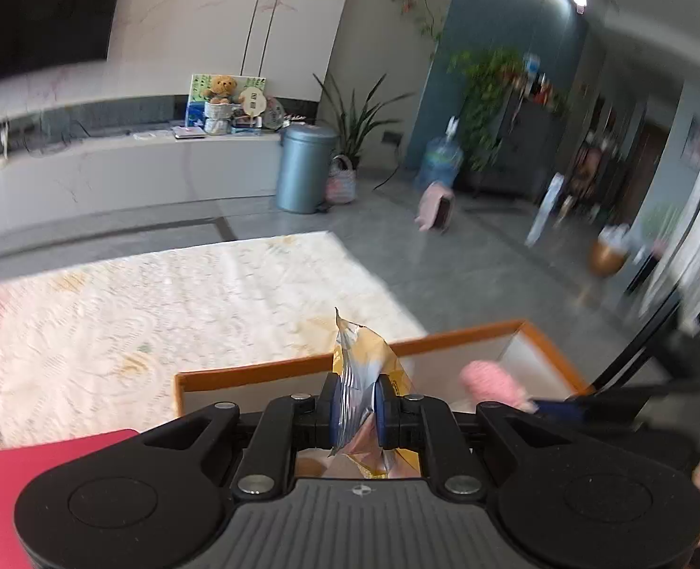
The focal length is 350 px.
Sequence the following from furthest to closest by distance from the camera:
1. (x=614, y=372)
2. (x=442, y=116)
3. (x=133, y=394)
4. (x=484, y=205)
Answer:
(x=484, y=205) > (x=442, y=116) > (x=614, y=372) > (x=133, y=394)

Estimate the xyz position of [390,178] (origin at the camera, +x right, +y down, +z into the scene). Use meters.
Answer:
(0.272, -0.729, 2.336)

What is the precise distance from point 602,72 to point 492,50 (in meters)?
2.301

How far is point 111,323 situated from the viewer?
0.312 meters

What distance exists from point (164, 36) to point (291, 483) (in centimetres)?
180.6

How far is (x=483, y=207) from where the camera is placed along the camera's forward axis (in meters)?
2.431

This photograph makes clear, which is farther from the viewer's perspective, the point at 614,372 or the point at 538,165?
the point at 538,165

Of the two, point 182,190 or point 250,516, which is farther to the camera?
point 182,190

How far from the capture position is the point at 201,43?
1265 millimetres

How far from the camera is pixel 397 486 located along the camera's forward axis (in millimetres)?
59

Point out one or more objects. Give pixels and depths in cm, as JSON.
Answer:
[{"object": "blue bin", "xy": [305, 169], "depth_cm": 150.0}, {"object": "cream rug", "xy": [171, 303], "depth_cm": 36.1}, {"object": "long white ledge", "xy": [123, 166], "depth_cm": 121.2}, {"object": "yellow snack packet", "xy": [359, 360], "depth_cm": 14.6}]

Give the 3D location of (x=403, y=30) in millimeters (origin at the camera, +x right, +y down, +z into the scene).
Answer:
(309, -1558, 1727)

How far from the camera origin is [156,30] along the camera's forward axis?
1097 mm

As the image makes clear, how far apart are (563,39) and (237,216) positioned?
3379mm

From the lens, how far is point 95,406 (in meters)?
0.231

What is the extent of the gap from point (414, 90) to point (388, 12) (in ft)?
1.906

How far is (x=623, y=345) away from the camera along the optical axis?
132.7cm

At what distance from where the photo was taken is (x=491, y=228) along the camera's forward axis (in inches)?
82.02
